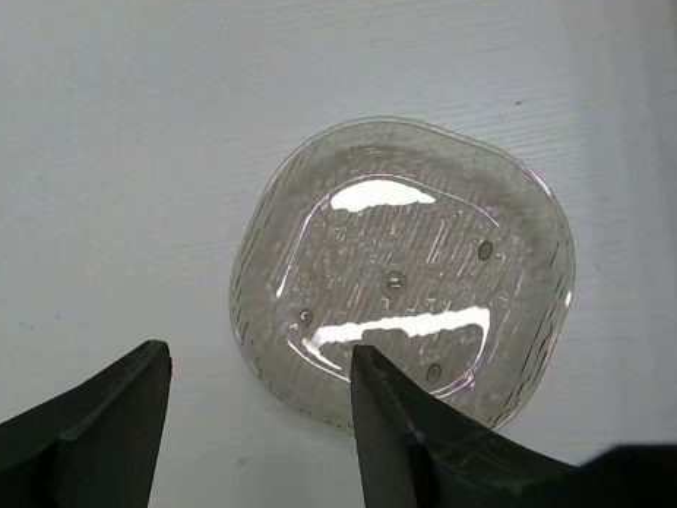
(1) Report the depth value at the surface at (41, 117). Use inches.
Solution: 12.1
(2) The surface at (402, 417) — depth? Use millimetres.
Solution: 93
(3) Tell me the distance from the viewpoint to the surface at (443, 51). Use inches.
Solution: 11.8
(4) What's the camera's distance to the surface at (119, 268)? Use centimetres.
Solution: 29.0
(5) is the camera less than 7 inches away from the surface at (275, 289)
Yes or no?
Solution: No
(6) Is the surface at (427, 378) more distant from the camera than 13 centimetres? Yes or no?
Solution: Yes
